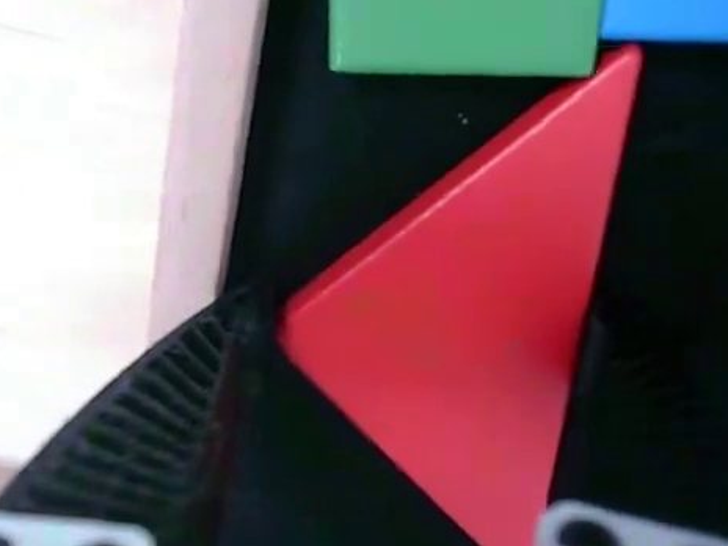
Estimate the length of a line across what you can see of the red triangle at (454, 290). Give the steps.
Actual size ≈ 4.0 cm
Opposite edges: (336, 264), (581, 318)
Size in pixels = √((581 - 336)² + (318 - 264)²) = 251 px
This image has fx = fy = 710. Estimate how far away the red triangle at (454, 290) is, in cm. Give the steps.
Distance = focal length · actual size / size in pixels = 710 · 4.0 / 251 = 11.3 cm
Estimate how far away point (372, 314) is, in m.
0.116
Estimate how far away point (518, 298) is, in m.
0.114
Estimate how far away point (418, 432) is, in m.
0.123
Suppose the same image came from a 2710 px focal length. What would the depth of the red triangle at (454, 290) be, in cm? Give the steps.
Distance = focal length · actual size / size in pixels = 2710 · 4.0 / 251 = 43.2 cm
